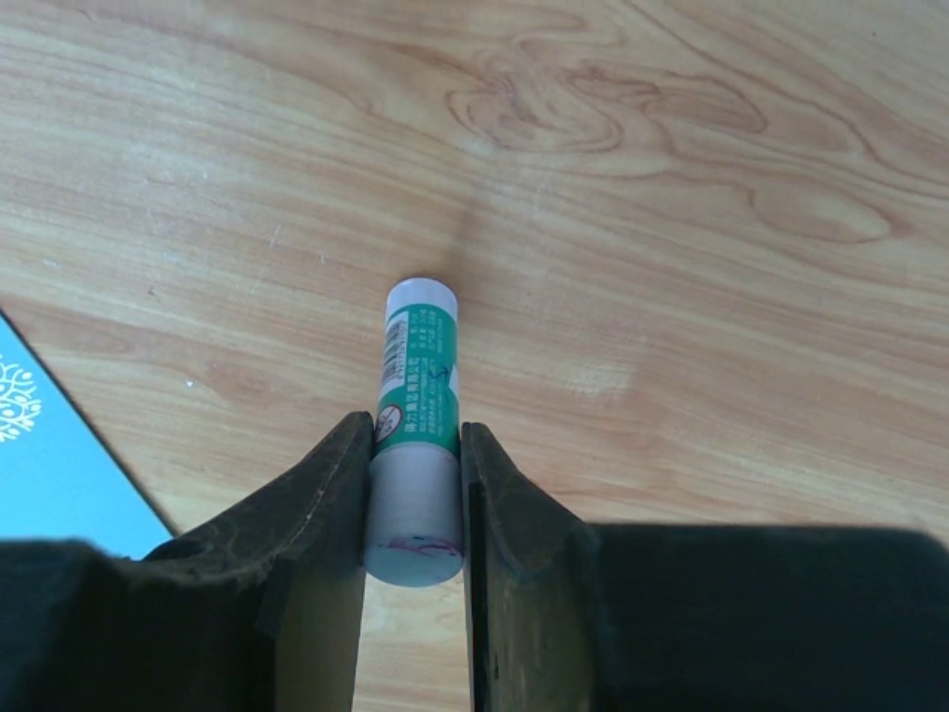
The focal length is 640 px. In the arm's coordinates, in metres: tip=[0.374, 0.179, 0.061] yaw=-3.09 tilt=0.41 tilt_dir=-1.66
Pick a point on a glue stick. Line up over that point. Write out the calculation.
Glue stick: at (414, 467)
Where the gripper would land: (416, 429)
Offset right in the image ≈ -0.001 m
Offset up in the image ≈ 0.007 m, ignoring height (the point only appears below the landing spot because of the viewpoint)
Image right, in the arm's axes = (cos(yaw), sin(yaw)) = (cos(-3.09), sin(-3.09)) = (-0.999, -0.052)
Image up, in the arm's axes = (-sin(yaw), cos(yaw)) = (0.052, -0.999)
Move = offset right · image right + offset up · image up = -0.001 · (-0.999, -0.052) + 0.007 · (0.052, -0.999) = (0.001, -0.007) m
New position = tip + move = (0.374, 0.179) + (0.001, -0.007) = (0.375, 0.172) m
Length of the move = √(0.001² + (-0.007)²) = 0.007 m
Already lined up (within 0.02 m)? 0.007 < 0.02, so yes
